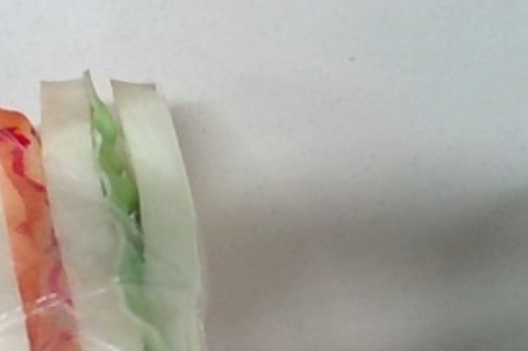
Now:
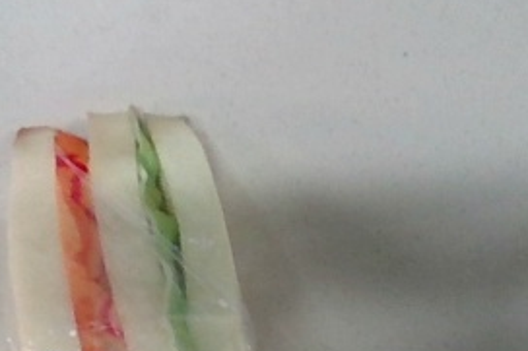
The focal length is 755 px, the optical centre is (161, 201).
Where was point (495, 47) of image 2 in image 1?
[431, 47]
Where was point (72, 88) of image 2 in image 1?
hidden
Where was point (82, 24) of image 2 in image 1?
[60, 49]
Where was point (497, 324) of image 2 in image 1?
[452, 295]
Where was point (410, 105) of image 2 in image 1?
[360, 104]
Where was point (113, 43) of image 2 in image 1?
[89, 64]
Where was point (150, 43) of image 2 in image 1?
[123, 62]
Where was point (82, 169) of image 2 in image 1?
moved
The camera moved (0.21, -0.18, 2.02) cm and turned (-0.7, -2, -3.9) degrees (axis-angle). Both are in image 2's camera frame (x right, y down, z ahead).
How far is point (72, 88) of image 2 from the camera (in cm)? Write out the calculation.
In image 1: hidden, so can't triangulate
Depth by eye ≈ 20.1 cm
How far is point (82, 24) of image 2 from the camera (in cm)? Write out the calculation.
In image 1: (60, 49)
Lens distortion: small
Corrected for the turn = (60, 49) rotated by (0.7, 2, 3.9) degrees = (97, 34)
Shift in x = 97 - 82 = 15 px
Pixels from centre = 97 - 161 = -64 px
Depth = (focal length · move right - pixels from centre · move ahead) / shift = (755 · 0.21 - (-64) · 2.02) / 15 = (158.55 - (-129.28)) / 15 = 287.83 / 15 = 19.2 cm
